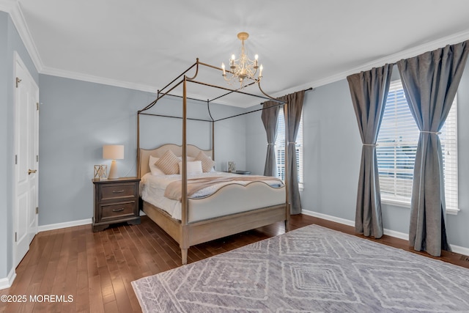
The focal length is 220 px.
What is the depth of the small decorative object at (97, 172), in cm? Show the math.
Opposite edges: (97, 164), (97, 179)
Actual size ≈ 26.0 cm
Size in the image = 179 − 164 = 15 px
Depth = focal length × actual size / size in the image = 220 × 26.0 / 15 = 381.3 cm
